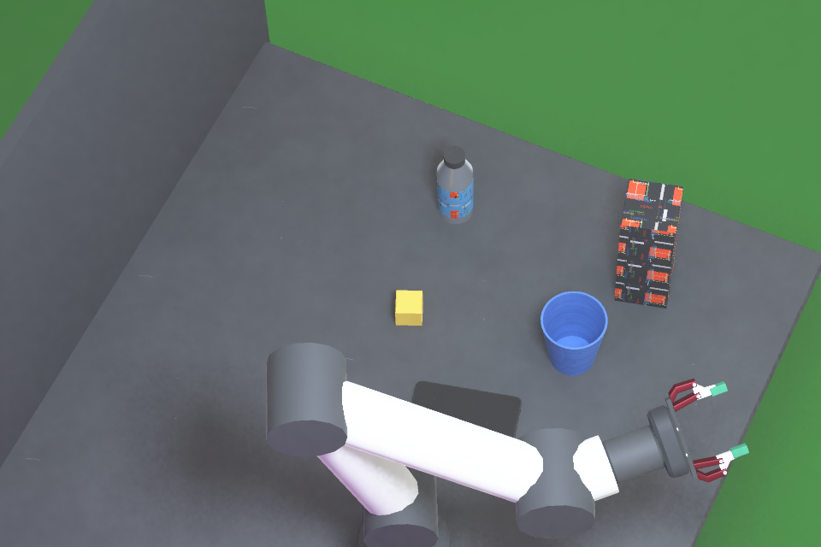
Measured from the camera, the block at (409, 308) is 3.45 m away.
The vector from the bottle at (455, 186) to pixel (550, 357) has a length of 0.27 m.
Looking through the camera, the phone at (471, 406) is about 3.40 m away.
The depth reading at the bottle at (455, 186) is 3.48 m.
